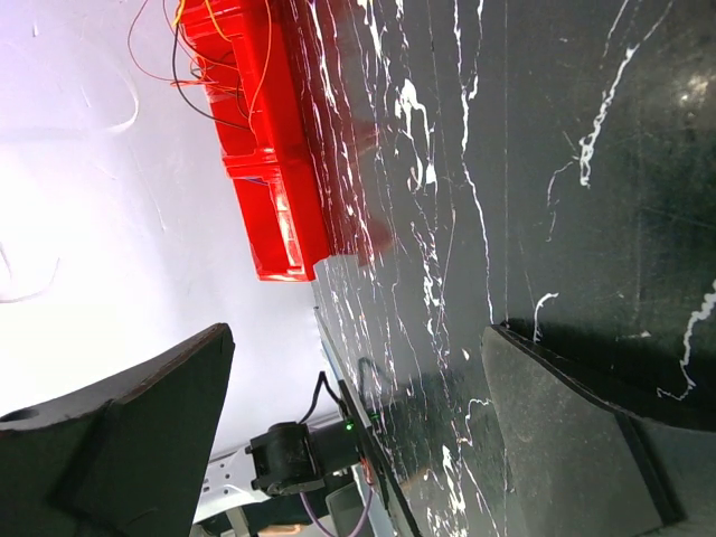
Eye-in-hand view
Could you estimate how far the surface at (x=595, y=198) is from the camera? It's roughly 9.0 cm from the lens.
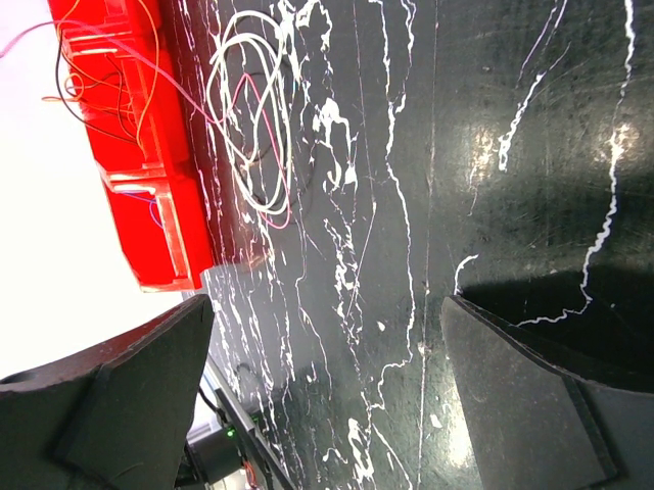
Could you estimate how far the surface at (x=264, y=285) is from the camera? It's roughly 32.6 cm from the lens.
